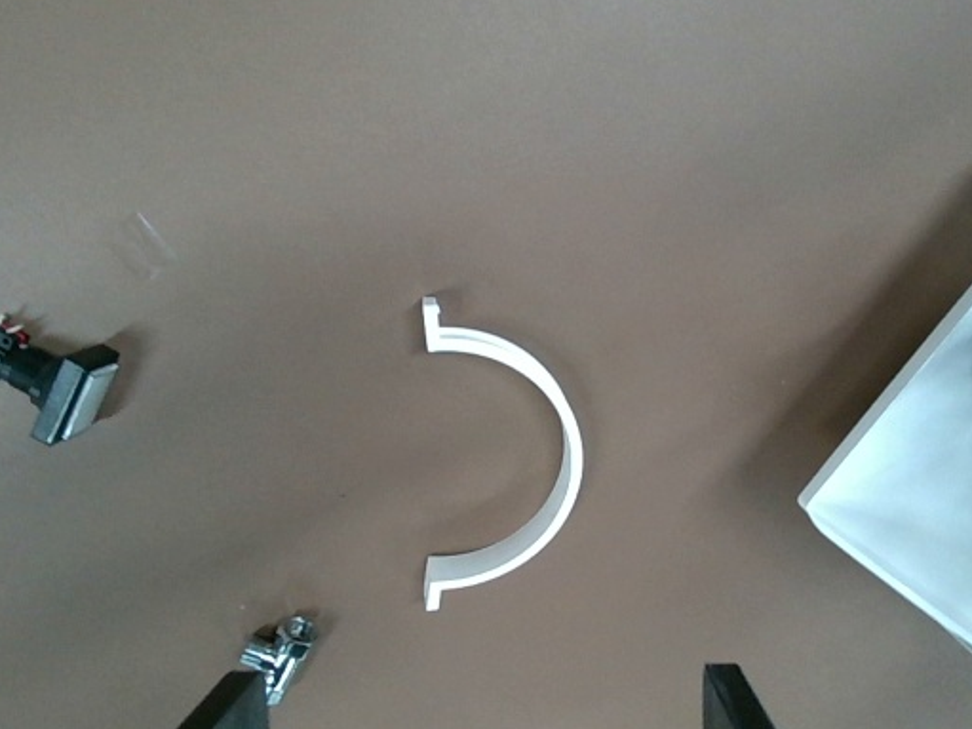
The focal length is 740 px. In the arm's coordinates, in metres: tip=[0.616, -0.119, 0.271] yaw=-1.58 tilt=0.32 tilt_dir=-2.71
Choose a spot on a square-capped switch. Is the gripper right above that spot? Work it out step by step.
Square-capped switch: at (52, 381)
Where the gripper would land: (450, 346)
Error right in the picture ≈ -0.202 m
Error up in the picture ≈ -0.003 m
Picture right, in the arm's axes = (cos(yaw), sin(yaw)) = (cos(-1.58), sin(-1.58)) = (-0.009, -1.000)
Picture up, in the arm's axes = (-sin(yaw), cos(yaw)) = (1.000, -0.009)
Move = error right × picture right + error up × picture up = -0.202 × (-0.009, -1.000) + (-0.003) × (1.000, -0.009) = (-0.001, 0.202) m
New position = tip + move = (0.616, -0.119) + (-0.001, 0.202) = (0.615, 0.083) m
Distance to move = √((-0.001)² + 0.202²) = 0.202 m
Lined up (within 0.02 m)? 0.202 ≥ 0.02, so no
